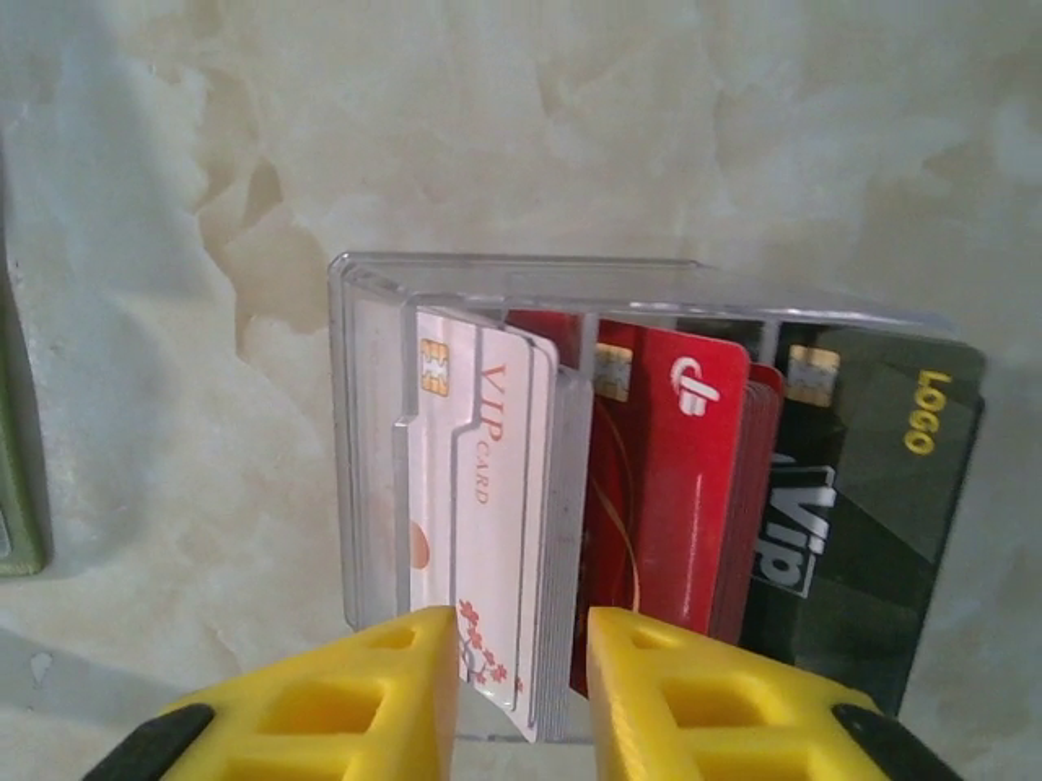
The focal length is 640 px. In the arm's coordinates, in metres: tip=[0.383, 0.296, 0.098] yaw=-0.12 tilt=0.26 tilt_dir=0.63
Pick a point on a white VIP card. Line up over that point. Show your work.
White VIP card: pixel (490, 472)
Going straight down, the gripper lands at: (487, 520)
Gap right in the picture ~ 0.002 m
Gap up in the picture ~ 0.010 m
Picture right, in the arm's axes = (cos(yaw), sin(yaw)) = (cos(-0.12), sin(-0.12)) = (0.993, -0.120)
Picture up, in the arm's axes = (-sin(yaw), cos(yaw)) = (0.120, 0.993)
Move = gap right * picture right + gap up * picture up = 0.002 * (0.993, -0.120) + 0.010 * (0.120, 0.993) = (0.003, 0.010) m
New position = tip + move = (0.383, 0.296) + (0.003, 0.010) = (0.386, 0.306) m
Length of the move = sqrt(0.003**2 + 0.010**2) = 0.010 m
Already lined up (within 0.02 m)? 0.010 < 0.02, so yes
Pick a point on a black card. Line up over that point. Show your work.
Black card: pixel (863, 472)
Going straight down, the gripper lands at: (487, 520)
Gap right in the picture ~ 0.071 m
Gap up in the picture ~ 0.013 m
Picture right, in the arm's axes = (cos(yaw), sin(yaw)) = (cos(-0.12), sin(-0.12)) = (0.993, -0.120)
Picture up, in the arm's axes = (-sin(yaw), cos(yaw)) = (0.120, 0.993)
Move = gap right * picture right + gap up * picture up = 0.071 * (0.993, -0.120) + 0.013 * (0.120, 0.993) = (0.072, 0.004) m
New position = tip + move = (0.383, 0.296) + (0.072, 0.004) = (0.455, 0.300) m
Length of the move = sqrt(0.072**2 + 0.004**2) = 0.072 m
Already lined up (within 0.02 m)? 0.072 >= 0.02, so no
